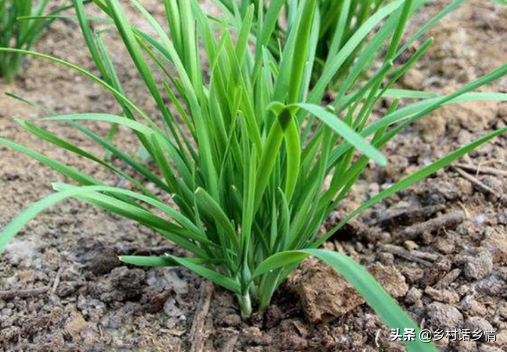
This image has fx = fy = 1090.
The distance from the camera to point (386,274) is 601 mm.
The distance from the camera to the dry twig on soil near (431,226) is 639 mm.
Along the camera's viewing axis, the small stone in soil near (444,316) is 578 mm out.
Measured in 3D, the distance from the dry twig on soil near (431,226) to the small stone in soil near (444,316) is 75 mm.
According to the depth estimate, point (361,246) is 643 mm from the camera.
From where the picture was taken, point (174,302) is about 609 mm away.
